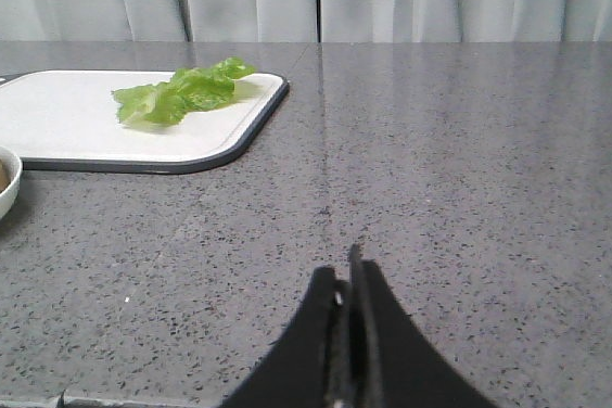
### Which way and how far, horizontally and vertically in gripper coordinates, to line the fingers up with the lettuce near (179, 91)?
15.4 centimeters to the left, 4.5 centimeters down

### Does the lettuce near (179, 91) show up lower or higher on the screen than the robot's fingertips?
higher

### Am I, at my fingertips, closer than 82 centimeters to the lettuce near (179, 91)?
yes

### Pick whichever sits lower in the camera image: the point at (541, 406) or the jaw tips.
the point at (541, 406)

